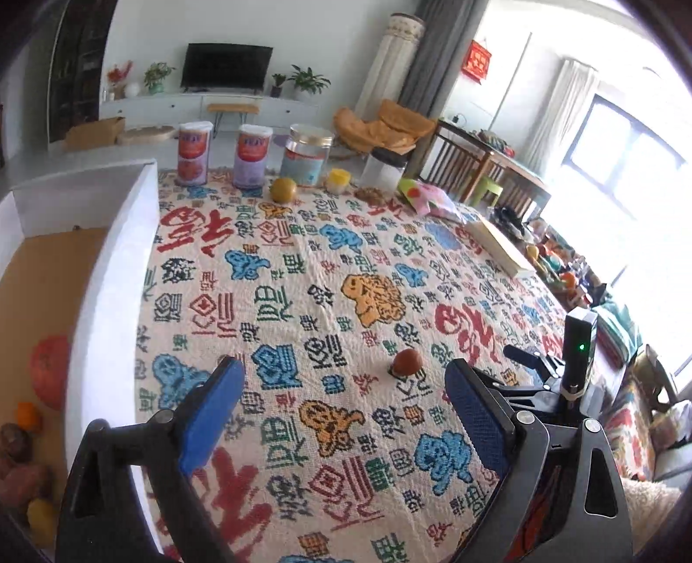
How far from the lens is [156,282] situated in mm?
271

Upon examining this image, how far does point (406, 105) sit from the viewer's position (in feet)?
7.627

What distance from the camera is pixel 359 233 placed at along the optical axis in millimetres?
489

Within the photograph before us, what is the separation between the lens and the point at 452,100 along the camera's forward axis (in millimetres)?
2046

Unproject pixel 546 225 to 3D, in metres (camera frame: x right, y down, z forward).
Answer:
(0.963, -0.273, 1.016)

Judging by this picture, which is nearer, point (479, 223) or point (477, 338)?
point (477, 338)

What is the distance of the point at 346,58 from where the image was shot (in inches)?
85.12

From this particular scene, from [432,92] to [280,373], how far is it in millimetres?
2829

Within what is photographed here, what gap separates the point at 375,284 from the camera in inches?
15.53

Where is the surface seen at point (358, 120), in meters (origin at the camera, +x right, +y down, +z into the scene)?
(0.114, -1.387, 2.033)

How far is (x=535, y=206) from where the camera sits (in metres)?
2.607

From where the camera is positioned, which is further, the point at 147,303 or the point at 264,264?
the point at 264,264

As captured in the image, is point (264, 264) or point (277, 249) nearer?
point (264, 264)

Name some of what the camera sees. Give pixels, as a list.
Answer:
- big orange-red fruit [52,371]

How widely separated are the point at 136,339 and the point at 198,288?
10.0cm

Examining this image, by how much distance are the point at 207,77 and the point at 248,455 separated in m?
3.035

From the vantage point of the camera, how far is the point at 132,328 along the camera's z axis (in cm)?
20.9

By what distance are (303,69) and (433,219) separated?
261.9 cm
